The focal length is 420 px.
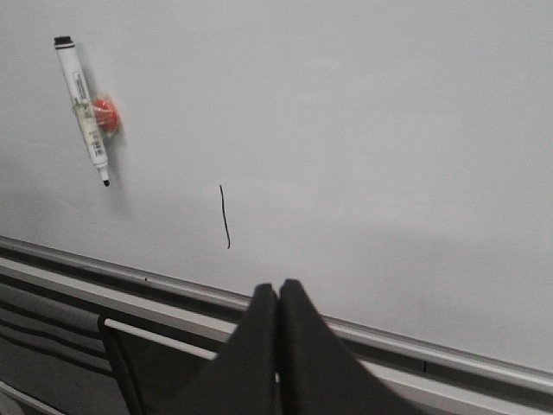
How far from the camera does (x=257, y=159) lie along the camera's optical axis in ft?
1.129

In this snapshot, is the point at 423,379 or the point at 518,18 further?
the point at 423,379

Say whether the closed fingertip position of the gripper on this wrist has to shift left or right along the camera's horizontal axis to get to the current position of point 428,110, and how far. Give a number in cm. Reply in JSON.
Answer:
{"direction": "right", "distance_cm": 9.4}

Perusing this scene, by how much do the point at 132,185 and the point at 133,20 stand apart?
6.18 inches

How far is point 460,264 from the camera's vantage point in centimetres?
30.9

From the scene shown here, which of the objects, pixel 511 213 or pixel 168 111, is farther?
pixel 168 111

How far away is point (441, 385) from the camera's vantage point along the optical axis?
375 mm

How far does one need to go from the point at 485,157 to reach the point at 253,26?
0.581ft

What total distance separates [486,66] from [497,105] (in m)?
0.025

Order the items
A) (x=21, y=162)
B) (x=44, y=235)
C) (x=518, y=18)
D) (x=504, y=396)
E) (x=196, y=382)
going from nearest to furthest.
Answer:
(x=196, y=382), (x=518, y=18), (x=504, y=396), (x=21, y=162), (x=44, y=235)

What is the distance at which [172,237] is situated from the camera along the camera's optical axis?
432 mm

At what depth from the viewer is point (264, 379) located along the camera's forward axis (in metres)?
0.070

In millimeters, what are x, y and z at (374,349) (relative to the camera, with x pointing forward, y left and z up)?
(389, -86, -138)

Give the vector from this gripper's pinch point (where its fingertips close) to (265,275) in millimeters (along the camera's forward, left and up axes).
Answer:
(283, 14, -41)

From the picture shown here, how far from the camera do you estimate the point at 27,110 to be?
43.8 centimetres

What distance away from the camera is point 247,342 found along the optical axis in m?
0.082

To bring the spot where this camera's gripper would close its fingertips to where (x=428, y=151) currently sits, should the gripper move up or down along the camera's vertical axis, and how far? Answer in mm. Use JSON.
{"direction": "up", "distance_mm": 63}

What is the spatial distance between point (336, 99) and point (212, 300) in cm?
25.5

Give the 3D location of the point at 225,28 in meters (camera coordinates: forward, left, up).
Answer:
(0.305, 0.039, 0.121)

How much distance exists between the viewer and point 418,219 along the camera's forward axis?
0.307 metres

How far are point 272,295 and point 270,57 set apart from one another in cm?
23.3

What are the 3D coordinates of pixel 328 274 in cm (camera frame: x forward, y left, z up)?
(36.6, -4.2, -6.6)

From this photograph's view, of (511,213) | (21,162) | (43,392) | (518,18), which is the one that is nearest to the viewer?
(518,18)

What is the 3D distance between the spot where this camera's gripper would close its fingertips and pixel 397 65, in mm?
203

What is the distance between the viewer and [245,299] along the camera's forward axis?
427mm

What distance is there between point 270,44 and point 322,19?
4.2cm

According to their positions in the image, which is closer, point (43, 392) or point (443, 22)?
point (443, 22)
